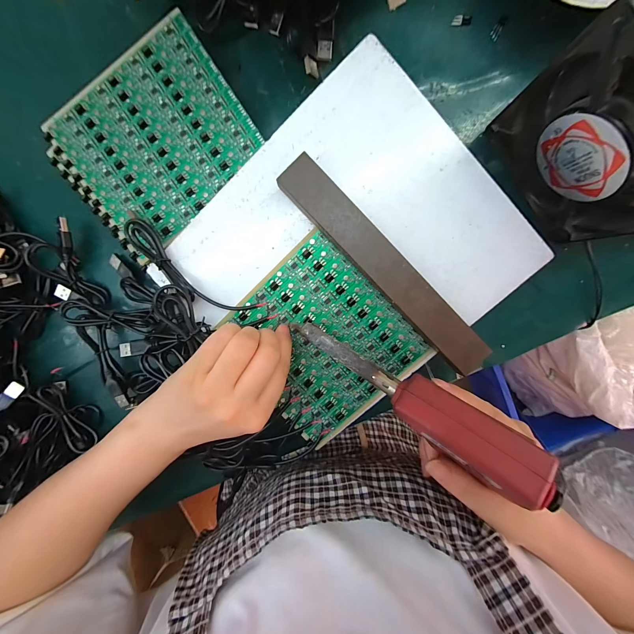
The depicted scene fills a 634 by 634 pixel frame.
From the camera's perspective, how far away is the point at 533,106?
0.207m

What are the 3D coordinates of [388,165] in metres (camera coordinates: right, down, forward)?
(0.056, -0.118, 0.218)

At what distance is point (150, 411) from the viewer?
20.3 centimetres

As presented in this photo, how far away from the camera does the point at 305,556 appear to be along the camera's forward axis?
0.189m

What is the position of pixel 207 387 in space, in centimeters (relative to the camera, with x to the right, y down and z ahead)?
(-6.9, 4.4, 17.5)

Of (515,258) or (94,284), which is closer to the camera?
(515,258)

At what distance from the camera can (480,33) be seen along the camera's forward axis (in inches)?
9.11

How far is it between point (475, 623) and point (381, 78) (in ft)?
1.176

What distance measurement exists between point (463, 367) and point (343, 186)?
0.559ft

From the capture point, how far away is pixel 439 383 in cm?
17.7

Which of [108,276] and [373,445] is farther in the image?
[373,445]

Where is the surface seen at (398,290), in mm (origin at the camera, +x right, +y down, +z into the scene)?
(63, -20, 214)

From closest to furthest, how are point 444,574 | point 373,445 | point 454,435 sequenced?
point 454,435 → point 444,574 → point 373,445

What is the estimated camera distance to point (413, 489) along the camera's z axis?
0.694 feet

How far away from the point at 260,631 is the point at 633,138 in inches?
13.89

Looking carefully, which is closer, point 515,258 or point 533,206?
point 515,258

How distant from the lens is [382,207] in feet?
0.731

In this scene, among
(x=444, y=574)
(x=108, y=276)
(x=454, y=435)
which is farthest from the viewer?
(x=108, y=276)

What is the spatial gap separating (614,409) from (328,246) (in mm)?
791

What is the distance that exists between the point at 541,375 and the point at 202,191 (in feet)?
2.944

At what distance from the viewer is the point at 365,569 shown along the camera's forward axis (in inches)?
7.19

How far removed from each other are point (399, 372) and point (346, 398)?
5.1cm

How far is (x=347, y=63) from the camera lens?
0.209m
